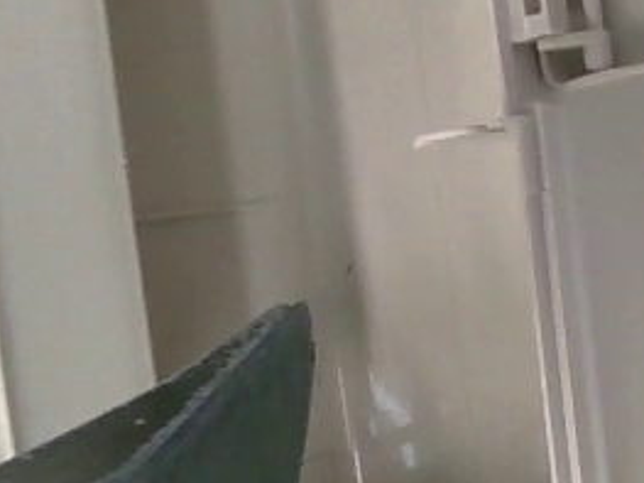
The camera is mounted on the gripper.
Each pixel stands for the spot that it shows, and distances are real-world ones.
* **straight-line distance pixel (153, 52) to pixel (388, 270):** 12.1 cm.
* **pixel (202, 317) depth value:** 38.3 cm.
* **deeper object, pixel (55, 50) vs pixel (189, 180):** Pixel (189, 180).
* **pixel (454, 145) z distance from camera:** 34.7 cm.
